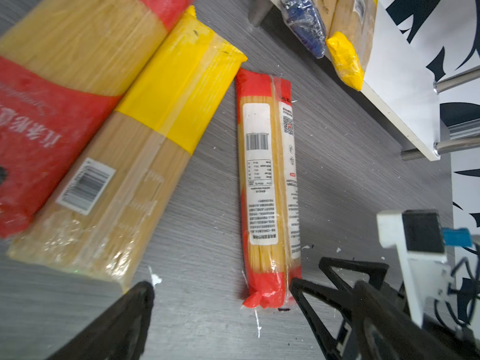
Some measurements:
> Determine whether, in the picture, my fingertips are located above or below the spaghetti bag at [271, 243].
Below.
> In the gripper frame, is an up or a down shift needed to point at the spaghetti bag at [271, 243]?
Down.
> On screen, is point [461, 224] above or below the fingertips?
Above.
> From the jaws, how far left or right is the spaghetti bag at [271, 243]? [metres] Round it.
Right 0.03 metres.
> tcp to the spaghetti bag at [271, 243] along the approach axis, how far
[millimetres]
119 millimetres.
